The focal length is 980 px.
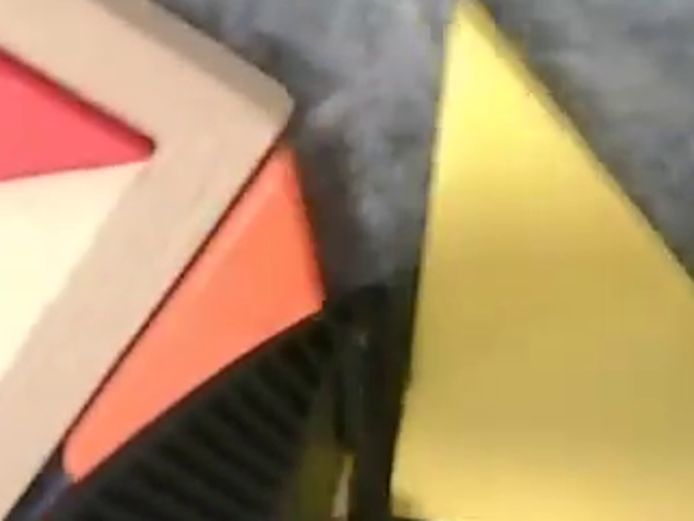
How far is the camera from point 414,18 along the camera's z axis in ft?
0.342

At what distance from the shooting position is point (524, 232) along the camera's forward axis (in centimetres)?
11.3

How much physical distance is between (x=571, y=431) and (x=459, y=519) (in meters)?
0.021

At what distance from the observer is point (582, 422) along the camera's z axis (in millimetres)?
126

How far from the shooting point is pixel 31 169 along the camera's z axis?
0.107m

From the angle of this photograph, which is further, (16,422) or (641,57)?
(16,422)

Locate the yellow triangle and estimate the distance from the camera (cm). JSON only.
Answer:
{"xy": [535, 273], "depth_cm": 11.6}

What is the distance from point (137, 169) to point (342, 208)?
2.4 centimetres

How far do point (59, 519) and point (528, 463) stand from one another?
0.206ft

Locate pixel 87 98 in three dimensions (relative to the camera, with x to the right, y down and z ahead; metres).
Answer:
(-0.027, -0.017, 0.104)

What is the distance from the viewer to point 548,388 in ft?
0.406

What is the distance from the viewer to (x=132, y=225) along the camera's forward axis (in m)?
0.111

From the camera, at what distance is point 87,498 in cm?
9.2

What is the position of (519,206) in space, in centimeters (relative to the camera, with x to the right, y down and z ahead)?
(2.0, -0.6, 11.1)

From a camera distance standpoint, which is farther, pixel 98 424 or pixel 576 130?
pixel 98 424

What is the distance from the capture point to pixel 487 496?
0.439 ft

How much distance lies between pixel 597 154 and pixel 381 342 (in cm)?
3.4
